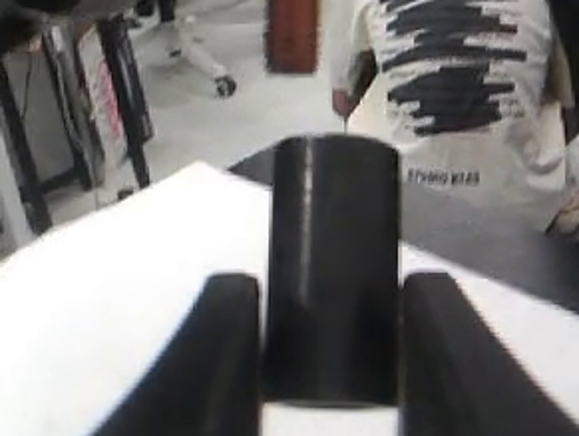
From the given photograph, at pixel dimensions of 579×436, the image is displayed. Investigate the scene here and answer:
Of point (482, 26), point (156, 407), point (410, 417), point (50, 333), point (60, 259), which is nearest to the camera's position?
point (156, 407)

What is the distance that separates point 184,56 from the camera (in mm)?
3146

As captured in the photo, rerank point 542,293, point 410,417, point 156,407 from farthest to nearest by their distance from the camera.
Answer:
point 542,293 → point 410,417 → point 156,407

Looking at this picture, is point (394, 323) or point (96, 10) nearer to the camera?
point (394, 323)

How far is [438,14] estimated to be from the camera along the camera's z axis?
5.068 ft

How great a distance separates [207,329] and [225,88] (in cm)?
286.3

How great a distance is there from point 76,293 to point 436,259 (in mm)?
243

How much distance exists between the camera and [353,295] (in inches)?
4.57

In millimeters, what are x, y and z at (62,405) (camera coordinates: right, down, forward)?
(-127, 103, 578)

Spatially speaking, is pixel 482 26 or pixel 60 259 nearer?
pixel 60 259

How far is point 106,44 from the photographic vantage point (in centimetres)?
216.0

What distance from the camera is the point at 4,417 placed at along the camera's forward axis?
57.8 centimetres

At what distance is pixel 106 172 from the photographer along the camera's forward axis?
2.55m

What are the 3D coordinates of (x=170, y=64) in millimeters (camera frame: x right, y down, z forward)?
(-401, -510, 3232)

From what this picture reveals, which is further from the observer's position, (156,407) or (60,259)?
(60,259)

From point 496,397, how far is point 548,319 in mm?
482

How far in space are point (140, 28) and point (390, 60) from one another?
165.1 centimetres

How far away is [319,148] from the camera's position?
120mm

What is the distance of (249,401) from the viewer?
0.10 meters

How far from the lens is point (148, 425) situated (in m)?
0.09

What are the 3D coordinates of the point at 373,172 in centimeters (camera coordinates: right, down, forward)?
(1.0, -0.6, 12.0)

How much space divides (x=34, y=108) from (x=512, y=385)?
2427 mm

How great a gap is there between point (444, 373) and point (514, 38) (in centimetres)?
153.6
